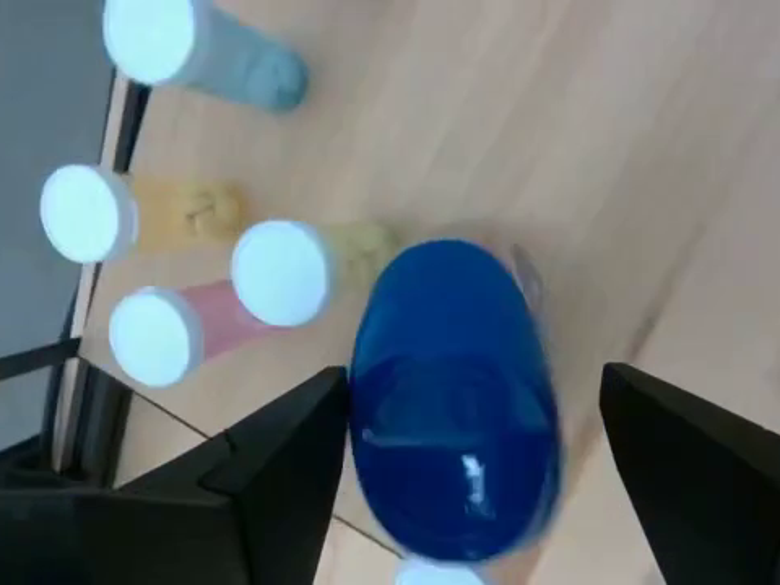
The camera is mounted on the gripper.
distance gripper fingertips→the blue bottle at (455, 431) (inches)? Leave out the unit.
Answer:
0.8
